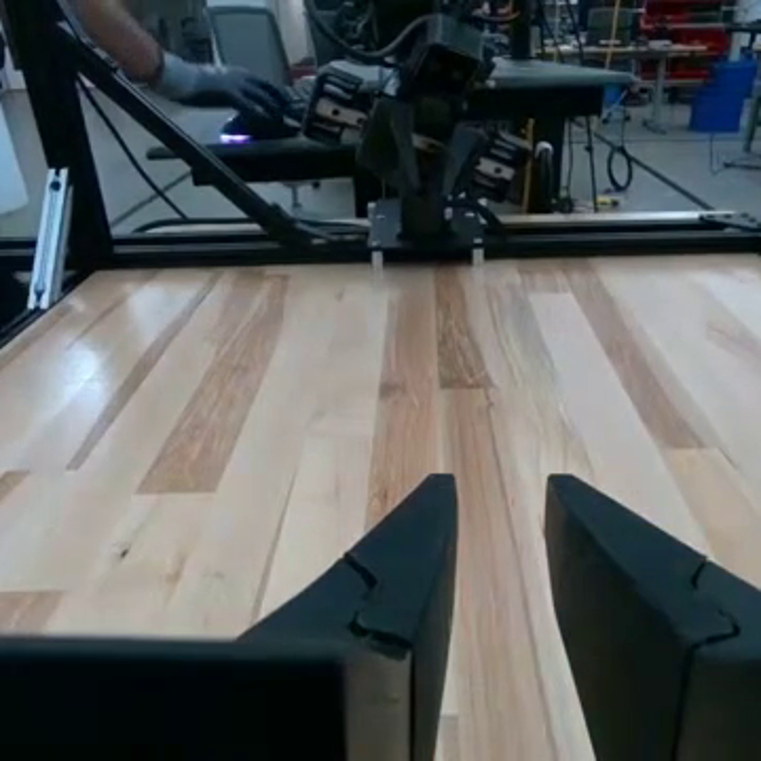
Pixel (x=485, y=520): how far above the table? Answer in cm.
0.0
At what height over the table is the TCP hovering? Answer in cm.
17.4
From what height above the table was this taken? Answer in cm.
24.4
